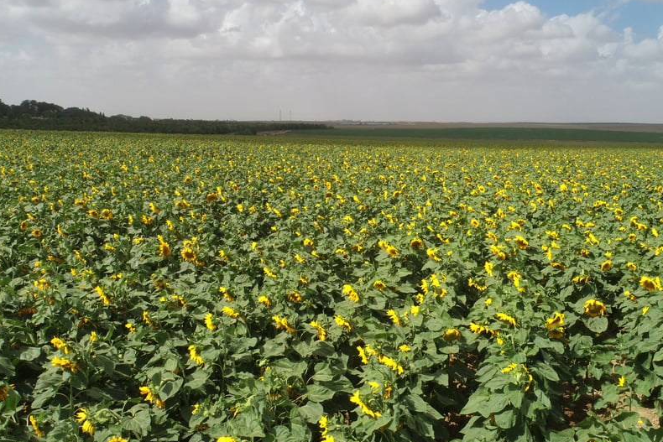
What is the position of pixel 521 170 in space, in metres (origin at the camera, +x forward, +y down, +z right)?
(18.79, -1.97, 7.51)

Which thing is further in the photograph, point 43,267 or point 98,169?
point 98,169

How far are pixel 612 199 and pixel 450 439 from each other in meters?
8.91

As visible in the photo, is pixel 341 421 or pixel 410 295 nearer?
pixel 341 421

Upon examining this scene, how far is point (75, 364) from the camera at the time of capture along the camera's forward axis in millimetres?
3769

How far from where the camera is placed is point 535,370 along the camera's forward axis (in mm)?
3258

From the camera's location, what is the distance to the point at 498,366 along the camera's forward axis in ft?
11.2

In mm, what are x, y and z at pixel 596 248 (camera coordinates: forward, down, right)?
(5972, 354, 3378)

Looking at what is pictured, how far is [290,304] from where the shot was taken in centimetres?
484

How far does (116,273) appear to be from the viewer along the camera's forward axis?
628cm

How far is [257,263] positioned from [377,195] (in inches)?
260

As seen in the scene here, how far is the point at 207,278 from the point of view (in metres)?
5.85

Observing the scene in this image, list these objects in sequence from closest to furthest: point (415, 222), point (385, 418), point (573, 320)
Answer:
point (385, 418) → point (573, 320) → point (415, 222)

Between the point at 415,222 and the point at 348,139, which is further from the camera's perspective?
the point at 348,139

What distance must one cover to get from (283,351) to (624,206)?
9329 mm

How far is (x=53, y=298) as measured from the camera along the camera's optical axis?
4503 mm

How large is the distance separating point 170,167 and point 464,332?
1543 centimetres

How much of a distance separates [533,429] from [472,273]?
286 cm

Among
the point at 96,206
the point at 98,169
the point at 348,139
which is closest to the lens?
the point at 96,206

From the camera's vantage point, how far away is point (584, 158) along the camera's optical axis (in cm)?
2633

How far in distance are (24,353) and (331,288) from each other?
2.72m

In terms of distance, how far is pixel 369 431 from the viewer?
2.78 meters

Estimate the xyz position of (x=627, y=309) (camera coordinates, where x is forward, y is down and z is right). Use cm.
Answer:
(530, 101, 338)
